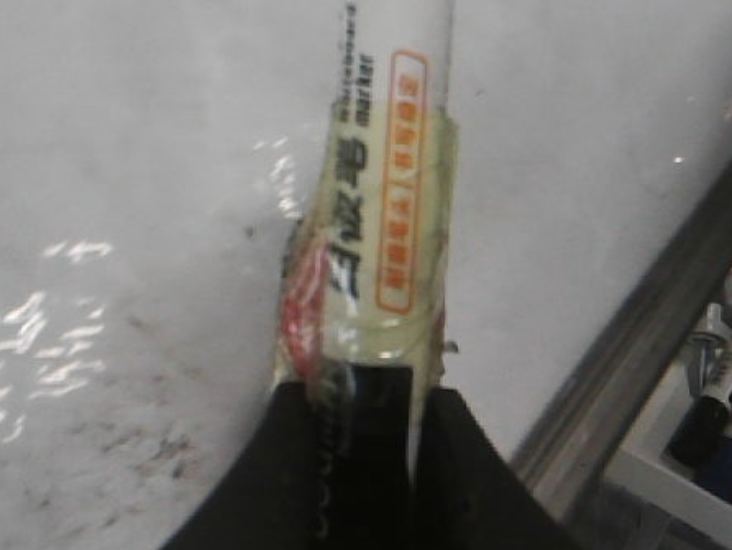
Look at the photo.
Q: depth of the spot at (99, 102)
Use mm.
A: 151 millimeters
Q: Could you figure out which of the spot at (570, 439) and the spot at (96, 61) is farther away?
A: the spot at (570, 439)
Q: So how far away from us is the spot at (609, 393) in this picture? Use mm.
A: 207 millimeters
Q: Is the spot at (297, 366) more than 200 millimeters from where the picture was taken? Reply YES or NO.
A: NO
